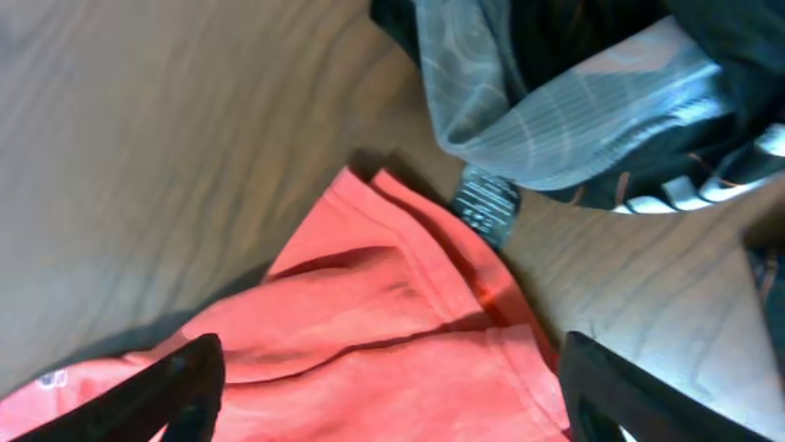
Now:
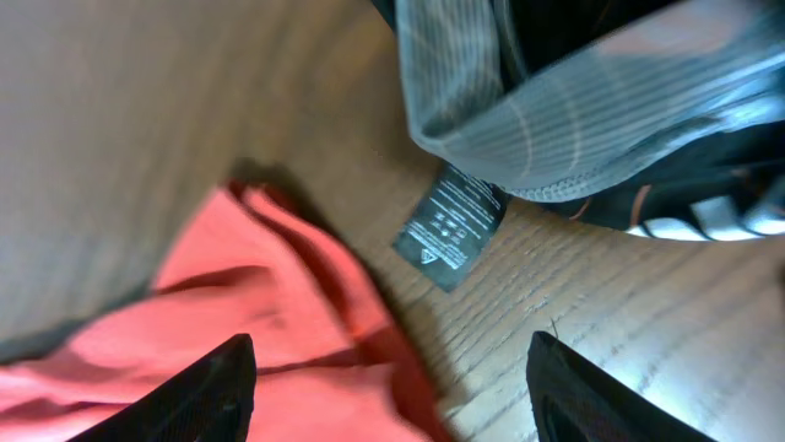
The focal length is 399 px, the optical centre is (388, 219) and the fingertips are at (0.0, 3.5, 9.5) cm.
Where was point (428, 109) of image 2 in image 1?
[451, 123]
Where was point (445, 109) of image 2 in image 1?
[464, 122]
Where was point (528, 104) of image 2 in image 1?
[527, 113]
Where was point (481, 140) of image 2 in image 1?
[494, 142]
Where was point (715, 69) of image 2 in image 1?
[663, 79]
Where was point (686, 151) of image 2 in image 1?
[652, 142]
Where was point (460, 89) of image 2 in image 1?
[475, 105]
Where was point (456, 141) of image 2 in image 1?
[475, 144]
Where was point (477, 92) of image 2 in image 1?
[488, 107]
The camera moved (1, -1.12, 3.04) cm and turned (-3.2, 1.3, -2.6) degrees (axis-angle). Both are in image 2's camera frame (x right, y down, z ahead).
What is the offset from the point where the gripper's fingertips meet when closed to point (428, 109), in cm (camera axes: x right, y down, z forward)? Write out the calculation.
In image 1: (451, 123)
Lens distortion: small
With the camera's turn undone = (451, 123) rotated by (3.2, -1.3, 2.6) degrees = (447, 102)
Parallax in x = 447 - 428 = 19 px
Pixels from centre = 447 - 388 = 59 px
Depth = (focal length * move right - pixels from centre * move ahead) / parallax = (399 * 1 - 59 * 3.04) / 19 = (399 - 179.36) / 19 = 219.64 / 19 = 11.6 cm
Right of the camera = (x - centre x) * depth / focal length = (428 - 388) * 11.6 / 399 = 1.2 cm
Down from the camera = (y - centre y) * depth / focal length = (109 - 219) * 11.6 / 399 = -3.2 cm
From the fingertips = (right, down, depth) - fingertips = (1.2, -3.2, 11.6) - (0.0, 3.5, 9.5) = (1.2, -6.7, 2.1) cm
Between the fingers? no
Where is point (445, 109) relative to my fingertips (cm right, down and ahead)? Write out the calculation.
In image 1: (464, 122)
Lens distortion: small, but the point shifts too little to triangulate reliably
Depth by eye ~ 11.1 cm
Right of the camera = (x - centre x) * depth / focal length = (445 - 388) * 11.1 / 399 = 1.6 cm
Down from the camera = (y - centre y) * depth / focal length = (109 - 219) * 11.1 / 399 = -3.1 cm
From the fingertips = (right, down, depth) - fingertips = (1.6, -3.1, 11.1) - (0.0, 3.5, 9.5) = (1.6, -6.6, 1.6) cm
Between the fingers? no
